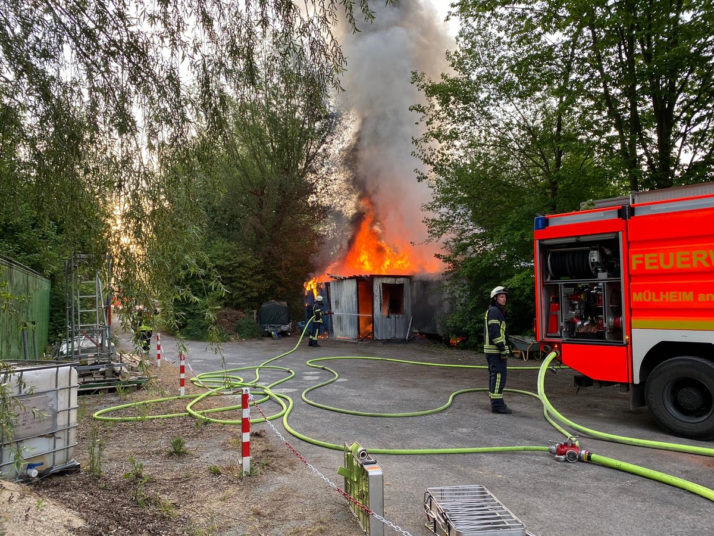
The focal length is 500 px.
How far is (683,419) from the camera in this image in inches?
238

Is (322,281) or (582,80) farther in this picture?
(322,281)

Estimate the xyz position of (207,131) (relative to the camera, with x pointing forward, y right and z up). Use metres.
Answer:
(4.56, -1.37, 1.25)

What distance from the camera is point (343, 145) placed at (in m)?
23.5

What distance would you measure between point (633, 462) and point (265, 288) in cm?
2011

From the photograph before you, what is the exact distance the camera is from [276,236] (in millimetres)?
24656

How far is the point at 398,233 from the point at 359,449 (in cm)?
1774

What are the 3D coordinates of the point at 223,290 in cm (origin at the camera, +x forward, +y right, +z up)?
(411, -110, -19)

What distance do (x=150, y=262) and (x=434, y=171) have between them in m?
12.1

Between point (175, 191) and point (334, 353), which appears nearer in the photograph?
point (175, 191)

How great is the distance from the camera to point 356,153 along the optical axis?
73.2 ft

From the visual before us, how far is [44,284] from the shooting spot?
45.8 ft

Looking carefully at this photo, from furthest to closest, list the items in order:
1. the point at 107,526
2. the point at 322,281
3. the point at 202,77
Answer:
the point at 322,281 → the point at 202,77 → the point at 107,526

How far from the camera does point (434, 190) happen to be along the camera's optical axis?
15.9 meters

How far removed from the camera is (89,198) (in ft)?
13.5

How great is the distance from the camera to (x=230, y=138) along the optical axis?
4711 mm

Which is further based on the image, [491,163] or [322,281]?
[322,281]

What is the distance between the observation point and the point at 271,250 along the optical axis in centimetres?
2427

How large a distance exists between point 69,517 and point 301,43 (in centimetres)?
420

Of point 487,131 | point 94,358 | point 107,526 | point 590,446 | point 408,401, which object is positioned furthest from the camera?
point 487,131

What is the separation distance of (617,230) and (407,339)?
41.3 feet

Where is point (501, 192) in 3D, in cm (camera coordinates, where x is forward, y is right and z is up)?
(1411, 410, 215)

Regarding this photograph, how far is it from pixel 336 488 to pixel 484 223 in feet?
38.9
